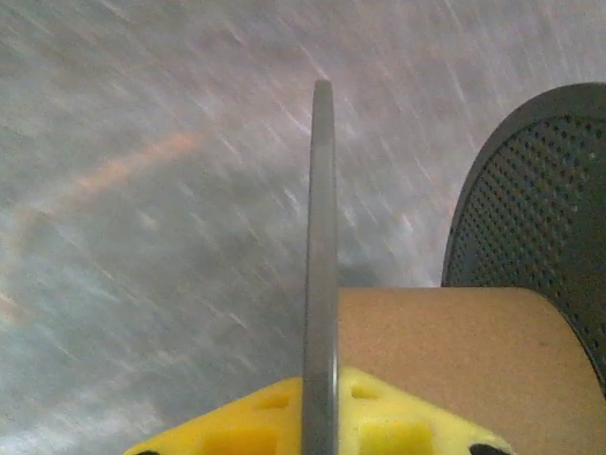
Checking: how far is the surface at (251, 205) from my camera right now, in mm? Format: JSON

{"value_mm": 219}

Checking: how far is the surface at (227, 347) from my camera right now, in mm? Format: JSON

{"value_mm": 217}

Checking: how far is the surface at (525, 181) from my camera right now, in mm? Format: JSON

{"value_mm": 138}

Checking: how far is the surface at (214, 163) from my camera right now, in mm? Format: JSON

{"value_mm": 211}

